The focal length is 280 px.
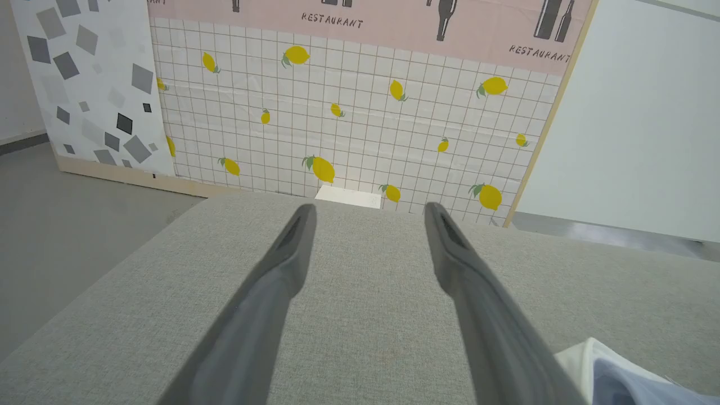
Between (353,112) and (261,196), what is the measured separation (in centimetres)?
50.2

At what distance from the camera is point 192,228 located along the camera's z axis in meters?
0.383

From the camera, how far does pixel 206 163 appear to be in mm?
1029

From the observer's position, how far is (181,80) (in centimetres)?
88.9

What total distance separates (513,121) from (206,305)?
918 millimetres

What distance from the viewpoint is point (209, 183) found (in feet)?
3.505

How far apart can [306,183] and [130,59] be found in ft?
2.316

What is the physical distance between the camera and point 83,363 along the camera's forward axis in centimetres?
20.2

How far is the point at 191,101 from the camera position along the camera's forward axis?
0.920 metres

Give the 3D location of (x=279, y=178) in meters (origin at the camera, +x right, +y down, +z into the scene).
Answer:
(-0.296, -0.051, 1.021)

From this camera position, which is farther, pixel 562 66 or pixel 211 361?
pixel 562 66

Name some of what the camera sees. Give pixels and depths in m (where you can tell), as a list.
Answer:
- plain pale wall [647,112]: 0.961 m
- white board [84,84]: 0.929 m
- tiled panel [360,123]: 0.897 m
- pink band [394,22]

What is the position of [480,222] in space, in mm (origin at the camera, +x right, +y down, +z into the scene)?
(449, 114, 1007)

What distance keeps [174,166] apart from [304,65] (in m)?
0.657

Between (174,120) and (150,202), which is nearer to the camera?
(174,120)

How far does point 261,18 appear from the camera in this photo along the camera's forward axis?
786mm

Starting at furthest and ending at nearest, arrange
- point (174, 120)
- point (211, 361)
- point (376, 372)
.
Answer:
point (174, 120) → point (376, 372) → point (211, 361)

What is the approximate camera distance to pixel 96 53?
87.3 centimetres
